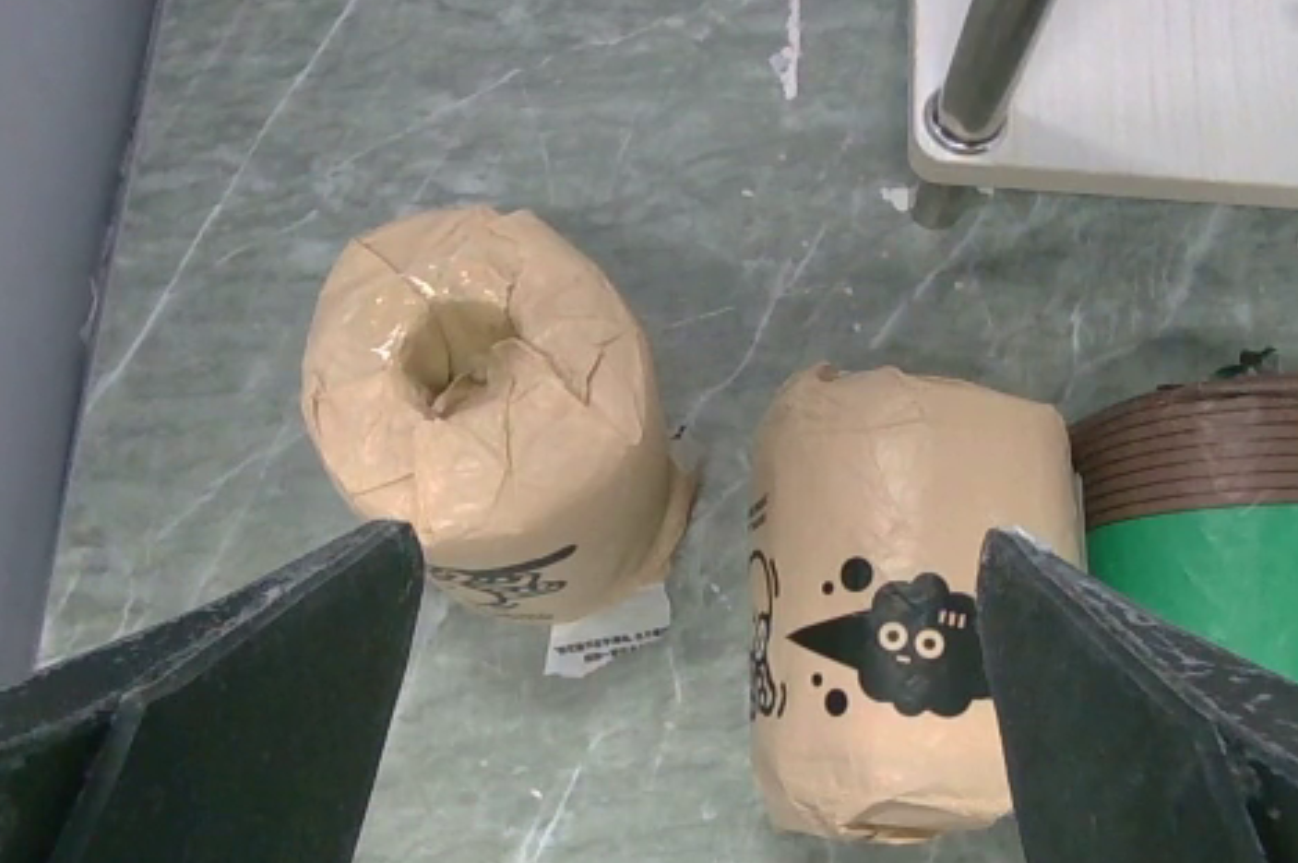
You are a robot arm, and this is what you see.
**Poking the tan roll near (480,372) so it drifts toward the green roll near (1255,518): right or left side, as the camera sees it? Format: JSON**
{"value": "left"}

**If the photo is rotated 90 degrees clockwise, which ends up farther left: the tan roll near (480,372) or the green roll near (1255,518)? Format: JSON**
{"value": "the green roll"}

**Someone sees this photo directly on a screen. Which half, right or left, should they look at to find the green roll near (1255,518)? Format: JSON**
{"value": "right"}

